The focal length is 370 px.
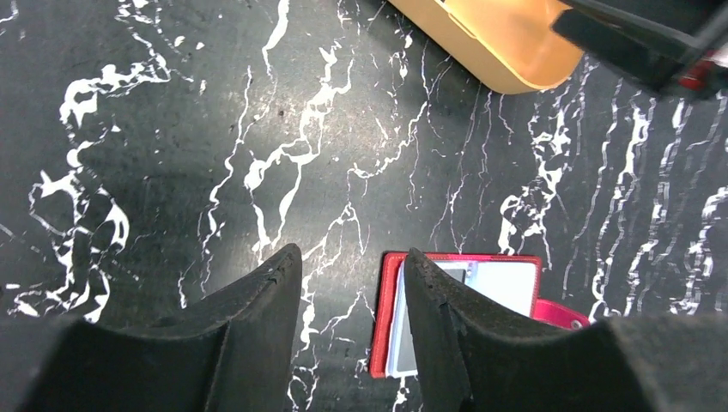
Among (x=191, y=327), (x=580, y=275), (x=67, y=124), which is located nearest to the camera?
(x=191, y=327)

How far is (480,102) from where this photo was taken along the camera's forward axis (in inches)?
11.79

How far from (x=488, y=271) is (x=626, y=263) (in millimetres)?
188

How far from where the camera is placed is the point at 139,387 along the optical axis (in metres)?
0.05

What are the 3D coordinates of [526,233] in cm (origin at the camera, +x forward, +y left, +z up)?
(33.7, -15.4, -2.1)

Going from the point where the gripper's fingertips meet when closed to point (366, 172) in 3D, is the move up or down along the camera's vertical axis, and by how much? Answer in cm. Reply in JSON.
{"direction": "up", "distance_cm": 4.5}

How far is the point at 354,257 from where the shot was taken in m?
0.28

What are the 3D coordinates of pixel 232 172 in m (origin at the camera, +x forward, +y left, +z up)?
(0.245, 0.083, 0.024)

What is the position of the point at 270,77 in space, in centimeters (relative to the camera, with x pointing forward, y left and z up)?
(24.4, 5.7, 8.7)

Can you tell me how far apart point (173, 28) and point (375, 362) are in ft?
0.90

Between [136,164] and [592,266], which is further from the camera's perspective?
[592,266]

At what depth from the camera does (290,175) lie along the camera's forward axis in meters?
0.26

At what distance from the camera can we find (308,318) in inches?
10.96

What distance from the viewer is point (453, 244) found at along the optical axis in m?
0.31

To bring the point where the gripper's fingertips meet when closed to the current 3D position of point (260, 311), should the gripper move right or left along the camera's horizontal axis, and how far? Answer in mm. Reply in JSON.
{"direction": "left", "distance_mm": 20}

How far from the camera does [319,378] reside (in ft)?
0.95

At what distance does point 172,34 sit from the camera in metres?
0.22

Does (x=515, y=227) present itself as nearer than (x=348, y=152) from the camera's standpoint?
No

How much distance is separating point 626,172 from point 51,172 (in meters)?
0.47

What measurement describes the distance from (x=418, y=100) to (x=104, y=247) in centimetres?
23.5

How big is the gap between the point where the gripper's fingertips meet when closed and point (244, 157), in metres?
0.13

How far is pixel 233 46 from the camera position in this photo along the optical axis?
23.3 centimetres

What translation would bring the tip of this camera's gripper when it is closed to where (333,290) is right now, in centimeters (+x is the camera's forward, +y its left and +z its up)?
(13.2, 1.6, -4.4)

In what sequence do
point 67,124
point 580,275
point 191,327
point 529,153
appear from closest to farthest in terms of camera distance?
point 191,327 → point 67,124 → point 529,153 → point 580,275

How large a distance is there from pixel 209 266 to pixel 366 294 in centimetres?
11.8

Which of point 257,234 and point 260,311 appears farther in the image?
point 257,234

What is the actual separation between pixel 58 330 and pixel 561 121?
376mm
